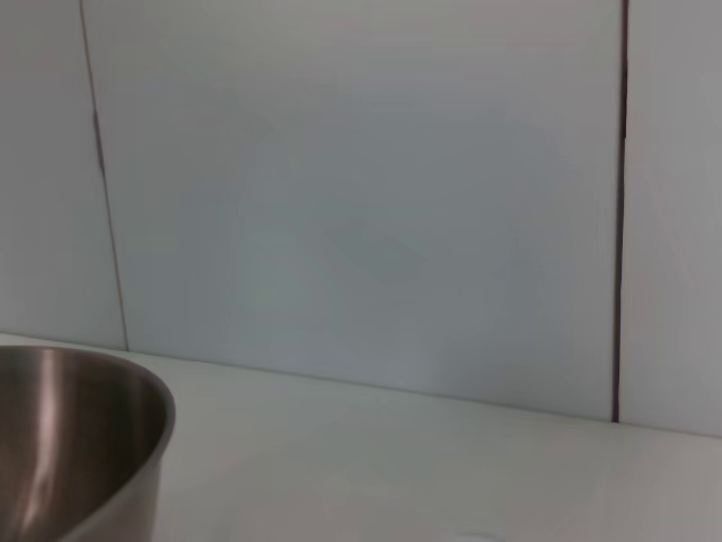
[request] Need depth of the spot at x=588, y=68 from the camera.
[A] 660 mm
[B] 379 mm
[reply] [B]
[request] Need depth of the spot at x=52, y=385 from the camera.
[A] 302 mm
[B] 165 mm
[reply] [A]
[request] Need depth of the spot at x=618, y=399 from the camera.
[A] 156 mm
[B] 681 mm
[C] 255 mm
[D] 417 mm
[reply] [D]
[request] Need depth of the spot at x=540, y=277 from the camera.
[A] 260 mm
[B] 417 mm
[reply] [B]
